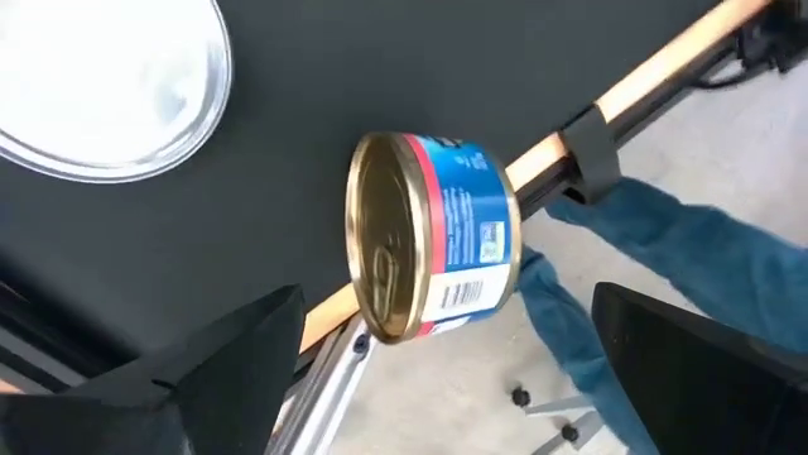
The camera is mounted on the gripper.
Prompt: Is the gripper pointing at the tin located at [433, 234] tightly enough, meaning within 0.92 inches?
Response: yes

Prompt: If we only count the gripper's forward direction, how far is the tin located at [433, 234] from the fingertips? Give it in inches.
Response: roughly 1.0 inches

